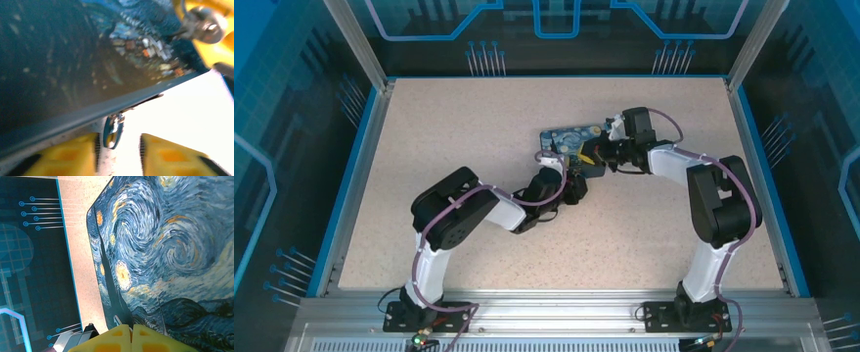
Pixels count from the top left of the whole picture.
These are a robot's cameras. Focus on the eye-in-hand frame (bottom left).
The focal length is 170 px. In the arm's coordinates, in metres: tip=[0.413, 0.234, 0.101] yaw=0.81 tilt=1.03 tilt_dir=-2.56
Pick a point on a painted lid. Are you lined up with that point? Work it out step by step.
Painted lid: at (184, 252)
Going straight down, the gripper lands at: (156, 323)
Offset right in the picture ≈ 0.017 m
Offset up in the picture ≈ 0.046 m
Picture right, in the arm's axes = (cos(yaw), sin(yaw)) = (cos(0.81), sin(0.81)) = (0.689, 0.724)
Picture up, in the arm's axes = (-sin(yaw), cos(yaw)) = (-0.724, 0.689)
Move = offset right · picture right + offset up · picture up = 0.017 · (0.689, 0.724) + 0.046 · (-0.724, 0.689) = (-0.022, 0.044) m
Target = tip + move = (0.413, 0.234) + (-0.022, 0.044) = (0.391, 0.278) m
Distance to move = √((-0.022)² + 0.044²) = 0.049 m
Lined up (within 0.02 m)? 0.049 ≥ 0.02, so no
